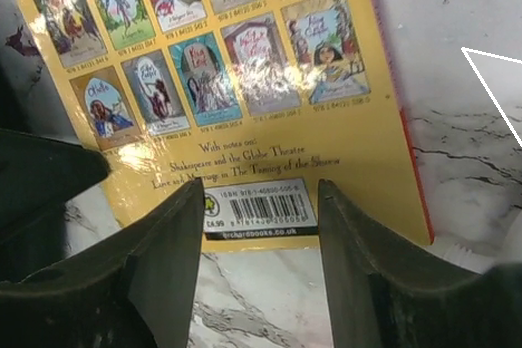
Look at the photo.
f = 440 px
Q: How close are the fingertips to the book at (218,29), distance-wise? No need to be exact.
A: 2 inches
